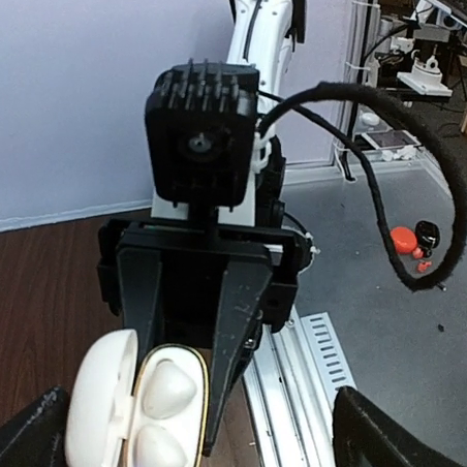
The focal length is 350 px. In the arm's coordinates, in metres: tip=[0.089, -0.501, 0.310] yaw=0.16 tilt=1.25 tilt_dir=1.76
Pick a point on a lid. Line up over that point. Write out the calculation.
Lid: at (101, 400)
Going straight down, the gripper lands at: (203, 412)
Error right in the picture ≈ -0.028 m
Error up in the picture ≈ -0.002 m
Picture right, in the arm's axes = (cos(yaw), sin(yaw)) = (cos(0.16), sin(0.16)) = (0.987, 0.159)
Picture up, in the arm's axes = (-sin(yaw), cos(yaw)) = (-0.159, 0.987)
Move = error right × picture right + error up × picture up = -0.028 × (0.987, 0.159) + (-0.002) × (-0.159, 0.987) = (-0.027, -0.006) m
Goal = tip + move = (0.089, -0.501) + (-0.027, -0.006) = (0.062, -0.507) m
Length of the move = √((-0.027)² + (-0.006)²) = 0.028 m
Lined up to begin with (within 0.02 m)? 0.028 ≥ 0.02, so no
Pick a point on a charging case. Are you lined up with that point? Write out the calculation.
Charging case: at (145, 421)
Going straight down, the gripper lands at: (203, 412)
Error right in the picture ≈ -0.018 m
Error up in the picture ≈ -0.003 m
Picture right, in the arm's axes = (cos(yaw), sin(yaw)) = (cos(0.16), sin(0.16)) = (0.987, 0.159)
Picture up, in the arm's axes = (-sin(yaw), cos(yaw)) = (-0.159, 0.987)
Move = error right × picture right + error up × picture up = -0.018 × (0.987, 0.159) + (-0.003) × (-0.159, 0.987) = (-0.017, -0.006) m
Goal = tip + move = (0.089, -0.501) + (-0.017, -0.006) = (0.072, -0.507) m
Length of the move = √((-0.017)² + (-0.006)²) = 0.018 m
Lined up (within 0.02 m)? 0.018 < 0.02, so yes
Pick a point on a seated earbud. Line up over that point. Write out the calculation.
Seated earbud: at (170, 390)
Going straight down, the gripper lands at: (203, 412)
Error right in the picture ≈ -0.009 m
Error up in the picture ≈ 0.006 m
Picture right, in the arm's axes = (cos(yaw), sin(yaw)) = (cos(0.16), sin(0.16)) = (0.987, 0.159)
Picture up, in the arm's axes = (-sin(yaw), cos(yaw)) = (-0.159, 0.987)
Move = error right × picture right + error up × picture up = -0.009 × (0.987, 0.159) + 0.006 × (-0.159, 0.987) = (-0.010, 0.004) m
Goal = tip + move = (0.089, -0.501) + (-0.010, 0.004) = (0.079, -0.497) m
Length of the move = √((-0.010)² + 0.004²) = 0.011 m
Lined up to begin with (within 0.02 m)? 0.011 < 0.02, so yes
